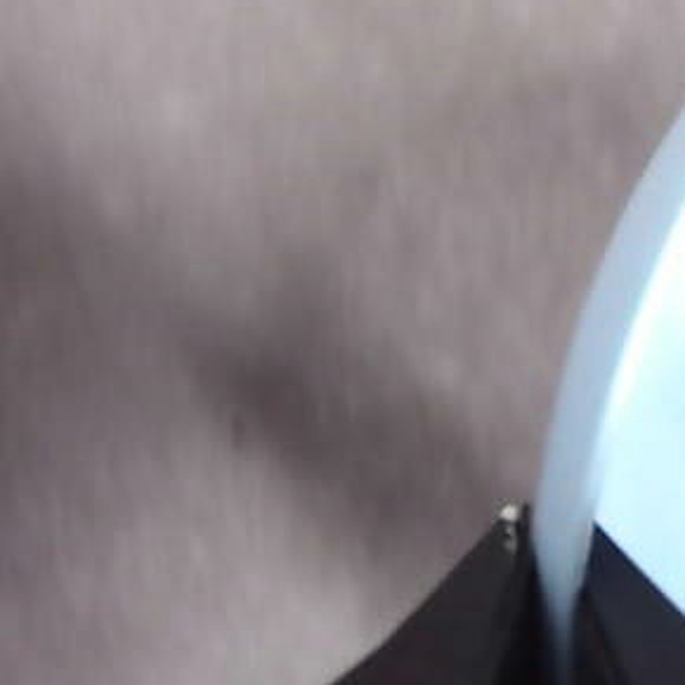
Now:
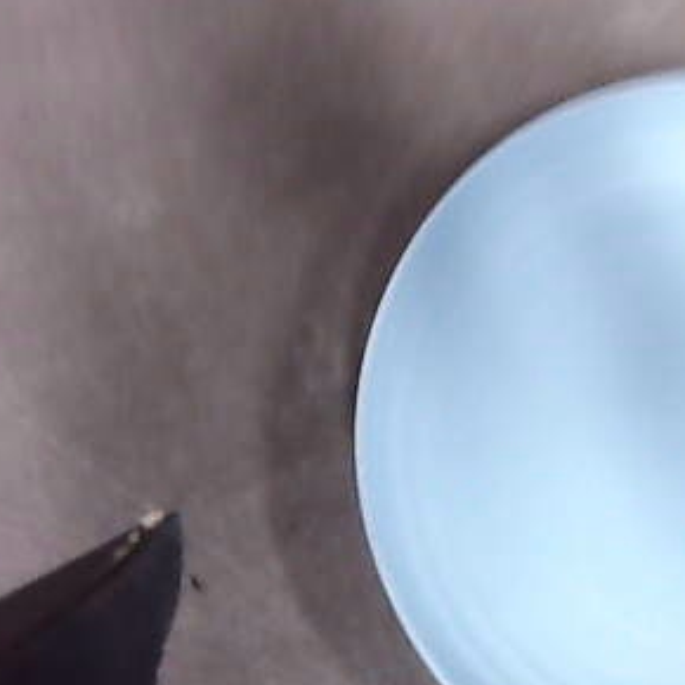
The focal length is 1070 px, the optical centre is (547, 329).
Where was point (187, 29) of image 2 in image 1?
out of view
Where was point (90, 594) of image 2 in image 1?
on the gripper
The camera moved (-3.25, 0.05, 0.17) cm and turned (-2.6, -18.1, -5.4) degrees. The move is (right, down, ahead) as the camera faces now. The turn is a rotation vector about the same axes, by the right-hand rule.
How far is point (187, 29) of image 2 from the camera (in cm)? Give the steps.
Match in image 1: out of view, so can't triangulate
Depth ≈ 33.9 cm
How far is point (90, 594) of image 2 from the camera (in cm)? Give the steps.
Match in image 1: it moves with the camera, so can't triangulate
Depth ≈ 10.7 cm
